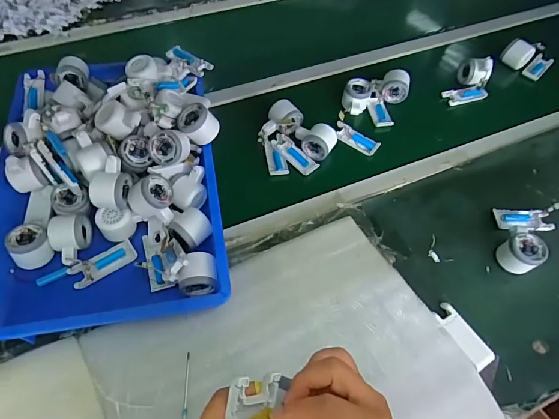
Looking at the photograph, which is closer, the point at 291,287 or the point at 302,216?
the point at 291,287

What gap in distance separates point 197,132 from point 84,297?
333 mm

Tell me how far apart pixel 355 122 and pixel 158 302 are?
580mm

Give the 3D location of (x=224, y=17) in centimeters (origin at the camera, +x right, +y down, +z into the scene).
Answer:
(-15.4, -53.4, 102.3)

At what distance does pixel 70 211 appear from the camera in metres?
0.609

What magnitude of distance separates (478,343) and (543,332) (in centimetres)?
11.3

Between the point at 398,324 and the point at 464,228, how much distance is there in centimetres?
24.4

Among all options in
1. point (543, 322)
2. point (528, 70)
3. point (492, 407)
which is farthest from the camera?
point (528, 70)

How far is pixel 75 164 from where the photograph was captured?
0.599 m

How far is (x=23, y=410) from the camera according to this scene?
0.472m

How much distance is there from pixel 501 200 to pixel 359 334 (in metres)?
0.399

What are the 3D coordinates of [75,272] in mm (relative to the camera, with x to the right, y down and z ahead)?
(-327, 101, 573)

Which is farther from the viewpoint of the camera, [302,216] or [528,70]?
[528,70]

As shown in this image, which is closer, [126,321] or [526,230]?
[126,321]

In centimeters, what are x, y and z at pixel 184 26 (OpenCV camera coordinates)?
(-24.3, -46.9, 93.3)

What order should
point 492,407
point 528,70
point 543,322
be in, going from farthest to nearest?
point 528,70
point 543,322
point 492,407

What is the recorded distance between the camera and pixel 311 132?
2.447 feet

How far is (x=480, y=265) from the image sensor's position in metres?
0.674

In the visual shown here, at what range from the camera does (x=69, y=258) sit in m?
0.579

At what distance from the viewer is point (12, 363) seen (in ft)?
1.626

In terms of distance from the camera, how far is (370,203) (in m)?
0.716

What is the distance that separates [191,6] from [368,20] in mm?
553

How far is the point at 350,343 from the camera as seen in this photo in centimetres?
57.1
